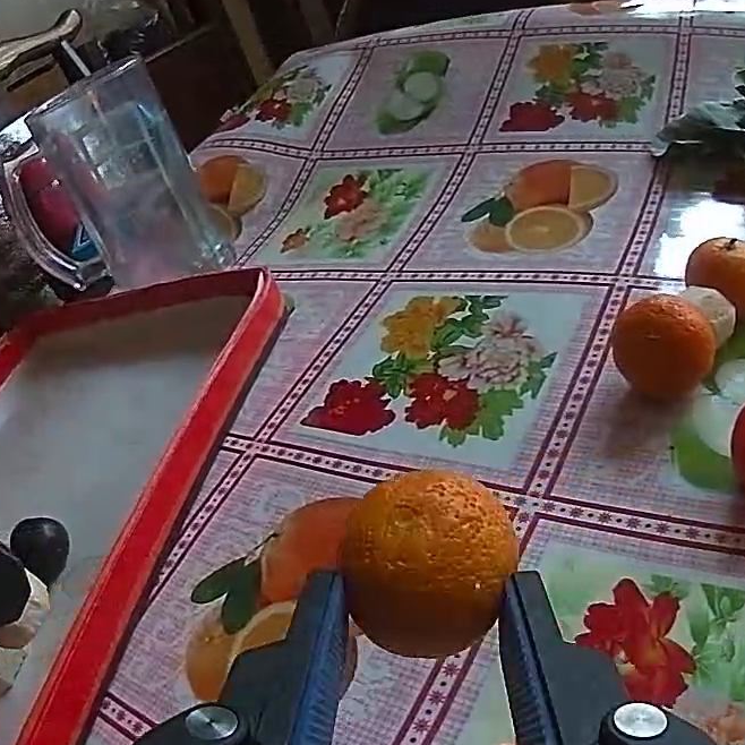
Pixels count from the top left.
1. Suppose a fan blew on the tangerine @ column 660, row 339 from the side that faces away from the centre of the picture. Which way would it get pushed, right or left?
Left.
2. If a hand at the photo's centre retreats from the red-rimmed white tray @ column 94, row 420, does it go right or left?
Right.
3. Which side border of the image, right or left, has less space between it and the tangerine @ column 660, row 339?
Right.
